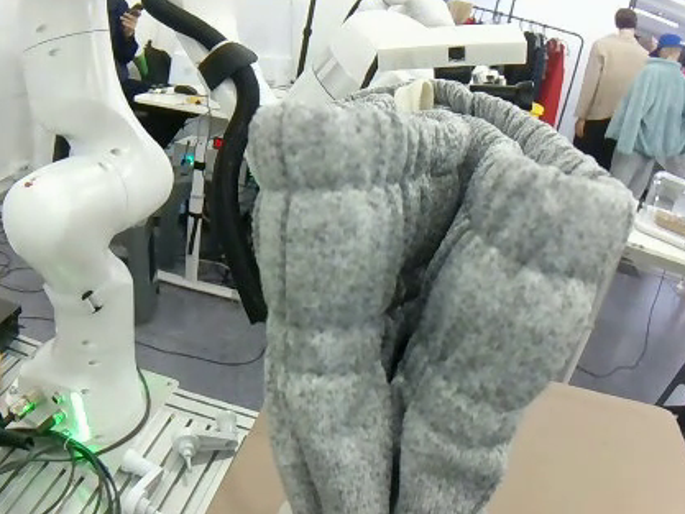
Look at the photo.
<question>So how far away from us is the point at x=556, y=56 in this picture? Tell me briefly.</question>
<answer>Looks like 367.1 centimeters.</answer>
<question>Give the depth of the point at x=283, y=204 relative to the camera. Tell me briefly.</question>
<answer>Estimated at 6.8 centimeters.</answer>
<question>What's the range from the camera to the point at x=598, y=9? Tell me briefly.</question>
<answer>About 376.9 centimeters.</answer>
